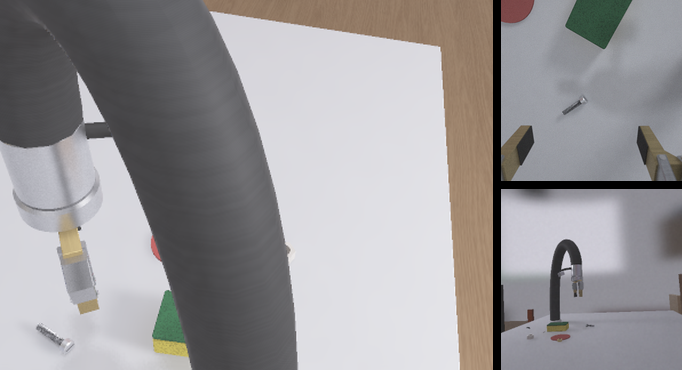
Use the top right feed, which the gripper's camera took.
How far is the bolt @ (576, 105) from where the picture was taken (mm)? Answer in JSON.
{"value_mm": 338}

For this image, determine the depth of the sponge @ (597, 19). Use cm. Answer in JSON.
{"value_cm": 25.8}

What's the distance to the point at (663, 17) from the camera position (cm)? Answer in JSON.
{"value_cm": 28.5}

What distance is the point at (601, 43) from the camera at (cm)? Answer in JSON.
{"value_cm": 27.0}

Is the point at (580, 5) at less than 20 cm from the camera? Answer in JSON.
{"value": false}

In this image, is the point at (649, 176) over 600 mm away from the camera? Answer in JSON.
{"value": false}

